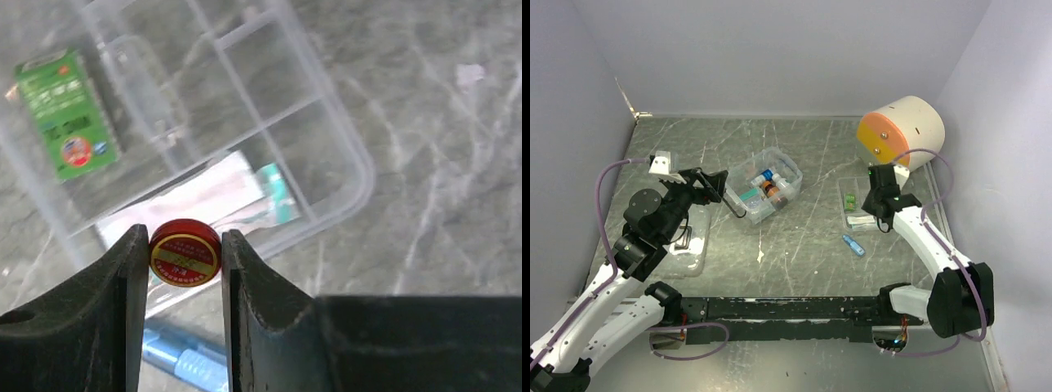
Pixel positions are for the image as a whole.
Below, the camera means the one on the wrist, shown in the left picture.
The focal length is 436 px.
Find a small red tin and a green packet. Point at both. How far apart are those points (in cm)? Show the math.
Small red tin: pixel (184, 255), depth ≈ 14.2 cm
Green packet: pixel (68, 112), depth ≈ 21.5 cm
Difference across the image ≈ 8.5 cm
Depth difference = 21.5 - 14.2 = 7.3 cm
Total distance = sqrt(difference across the image^2 + depth difference^2) = sqrt(8.5^2 + 7.3^2) = 11.2 cm
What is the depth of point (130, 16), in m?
0.227
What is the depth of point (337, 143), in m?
0.228
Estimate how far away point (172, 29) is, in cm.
22.6
